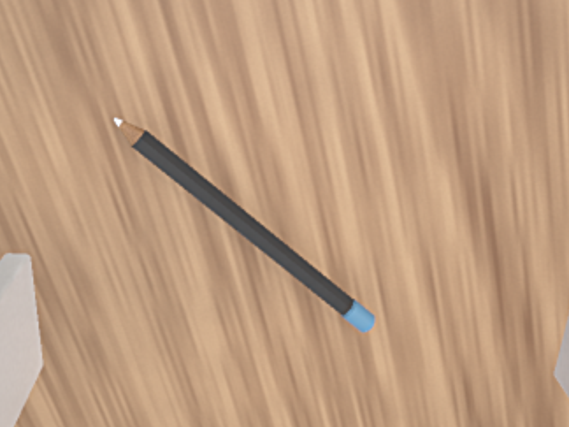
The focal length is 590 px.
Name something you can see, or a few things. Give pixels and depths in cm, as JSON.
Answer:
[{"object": "pencil", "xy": [246, 225], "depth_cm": 20.6}]

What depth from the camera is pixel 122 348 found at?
0.787ft

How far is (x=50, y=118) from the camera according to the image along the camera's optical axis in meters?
0.193

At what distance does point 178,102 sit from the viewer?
0.192 metres

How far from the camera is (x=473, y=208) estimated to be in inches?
8.44

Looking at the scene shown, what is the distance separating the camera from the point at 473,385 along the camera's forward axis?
253 mm

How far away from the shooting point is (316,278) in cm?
21.8

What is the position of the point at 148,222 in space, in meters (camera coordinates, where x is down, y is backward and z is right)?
(0.003, -0.213, -0.049)

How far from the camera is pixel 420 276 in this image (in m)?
0.228

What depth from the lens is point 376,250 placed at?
0.222 metres
